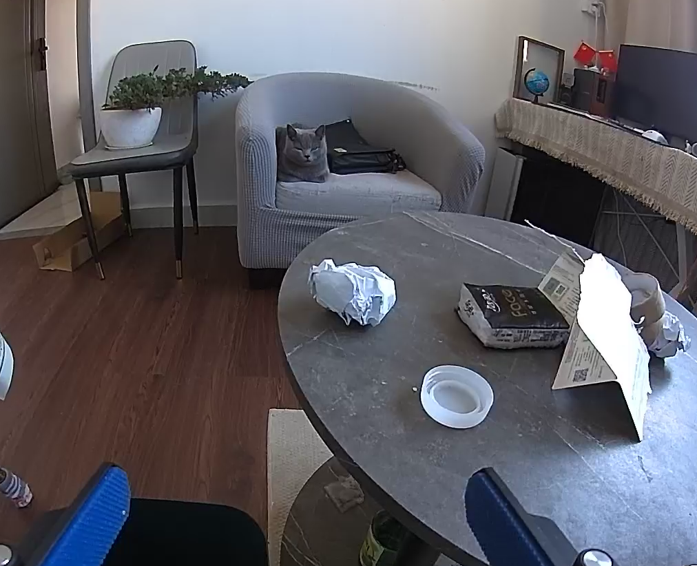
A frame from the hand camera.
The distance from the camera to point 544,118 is 142.5 cm.
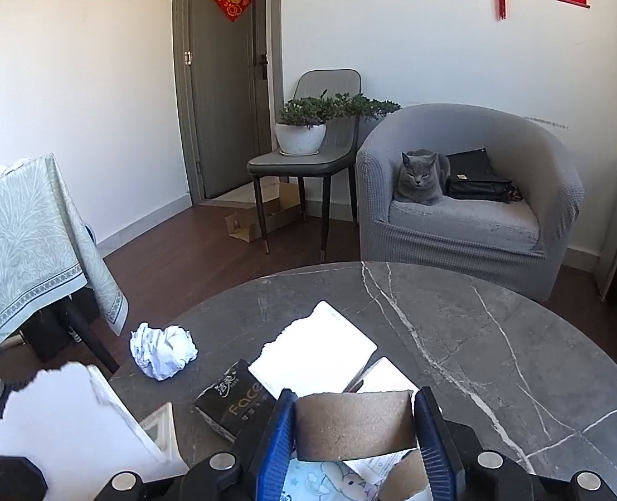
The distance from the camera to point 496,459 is 6.2 cm.
